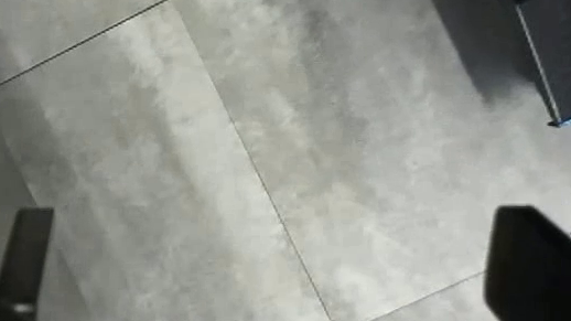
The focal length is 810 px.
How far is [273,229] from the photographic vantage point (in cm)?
102.6

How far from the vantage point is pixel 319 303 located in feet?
3.43

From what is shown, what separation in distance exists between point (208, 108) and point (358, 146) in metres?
0.19

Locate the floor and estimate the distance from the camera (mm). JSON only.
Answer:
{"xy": [186, 169], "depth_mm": 1004}

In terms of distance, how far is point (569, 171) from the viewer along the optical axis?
41.05 inches

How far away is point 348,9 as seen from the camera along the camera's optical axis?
0.99 m

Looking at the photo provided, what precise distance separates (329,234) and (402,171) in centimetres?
11.7

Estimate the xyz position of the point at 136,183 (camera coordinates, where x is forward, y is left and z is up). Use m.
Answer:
(1.001, 0.187, -0.030)

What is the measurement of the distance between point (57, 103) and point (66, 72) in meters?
0.04

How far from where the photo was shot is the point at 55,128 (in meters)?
0.98

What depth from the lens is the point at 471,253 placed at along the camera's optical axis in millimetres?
1050

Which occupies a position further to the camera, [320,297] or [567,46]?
[320,297]

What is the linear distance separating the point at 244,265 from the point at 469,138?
310mm

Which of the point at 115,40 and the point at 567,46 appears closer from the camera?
the point at 567,46

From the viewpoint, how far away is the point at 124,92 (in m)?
0.98

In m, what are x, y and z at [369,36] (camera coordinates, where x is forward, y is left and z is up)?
(0.998, -0.097, 0.148)

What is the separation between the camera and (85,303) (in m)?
0.99
